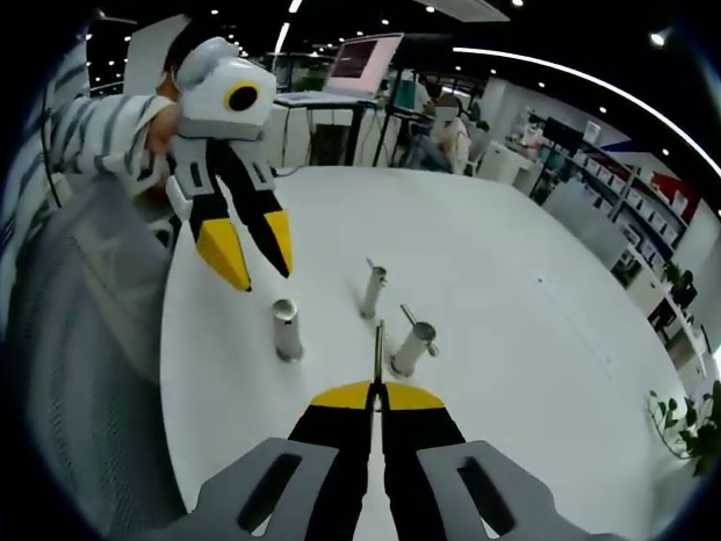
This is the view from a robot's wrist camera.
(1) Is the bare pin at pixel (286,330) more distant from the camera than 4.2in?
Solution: Yep
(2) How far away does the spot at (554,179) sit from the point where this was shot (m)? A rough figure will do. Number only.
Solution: 2.92
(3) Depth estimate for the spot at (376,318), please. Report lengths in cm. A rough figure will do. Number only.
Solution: 26
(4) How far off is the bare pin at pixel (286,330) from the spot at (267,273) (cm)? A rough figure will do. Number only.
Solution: 13
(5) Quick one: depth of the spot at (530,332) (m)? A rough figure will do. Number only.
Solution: 0.28
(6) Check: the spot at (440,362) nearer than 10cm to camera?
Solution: Nope
